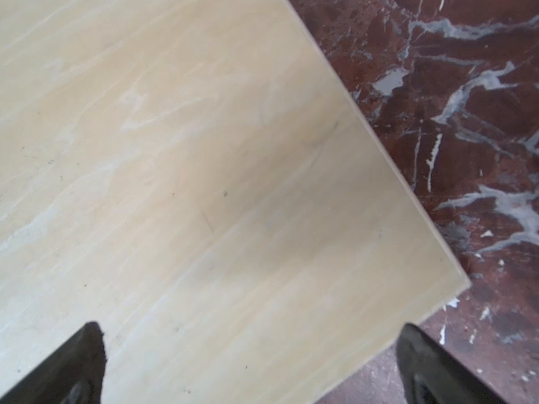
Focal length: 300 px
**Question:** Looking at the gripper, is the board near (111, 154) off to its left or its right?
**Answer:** Left, judging by the image.

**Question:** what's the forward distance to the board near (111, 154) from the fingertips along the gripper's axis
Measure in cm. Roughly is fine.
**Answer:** About 10 cm along the axis.

